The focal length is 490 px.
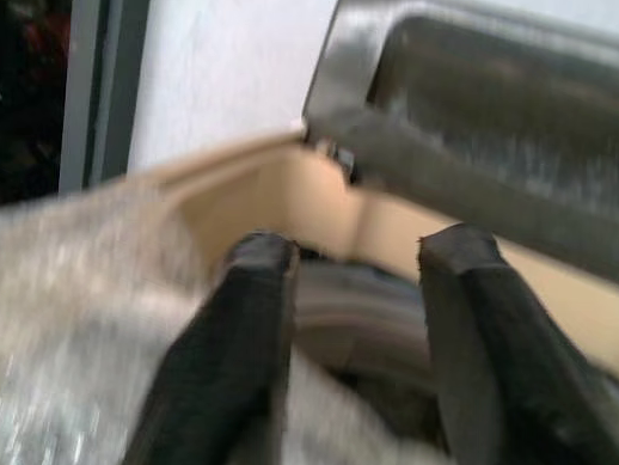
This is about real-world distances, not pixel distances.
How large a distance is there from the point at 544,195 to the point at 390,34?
187 millimetres

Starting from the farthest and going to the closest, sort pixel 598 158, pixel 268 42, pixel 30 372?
pixel 268 42 → pixel 598 158 → pixel 30 372

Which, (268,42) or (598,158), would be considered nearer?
(598,158)

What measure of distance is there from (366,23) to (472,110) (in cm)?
12.1

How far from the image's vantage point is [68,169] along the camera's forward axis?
2.496 feet

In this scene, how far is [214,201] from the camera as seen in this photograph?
0.35 meters

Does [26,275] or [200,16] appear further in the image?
[200,16]

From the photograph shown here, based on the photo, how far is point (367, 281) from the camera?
0.46 meters

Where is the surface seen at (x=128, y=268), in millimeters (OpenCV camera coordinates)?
(-84, 17, 228)

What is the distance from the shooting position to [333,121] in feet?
1.44

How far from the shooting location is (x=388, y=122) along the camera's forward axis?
1.384 feet

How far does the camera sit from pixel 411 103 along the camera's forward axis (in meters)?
0.41

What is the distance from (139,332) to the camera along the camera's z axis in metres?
0.19

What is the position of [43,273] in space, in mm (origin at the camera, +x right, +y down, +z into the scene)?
(-117, 18, 215)

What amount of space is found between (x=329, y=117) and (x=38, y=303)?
11.99 inches

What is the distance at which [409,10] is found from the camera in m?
0.40

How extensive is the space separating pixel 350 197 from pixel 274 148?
0.277 feet

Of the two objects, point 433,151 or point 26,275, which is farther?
point 433,151

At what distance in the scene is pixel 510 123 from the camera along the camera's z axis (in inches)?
15.15

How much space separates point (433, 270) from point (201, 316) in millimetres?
42

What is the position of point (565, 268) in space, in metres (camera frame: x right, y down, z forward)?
(0.207, 0.029, 0.387)

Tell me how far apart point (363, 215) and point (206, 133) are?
361 mm

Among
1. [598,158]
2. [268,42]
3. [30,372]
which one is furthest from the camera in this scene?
[268,42]
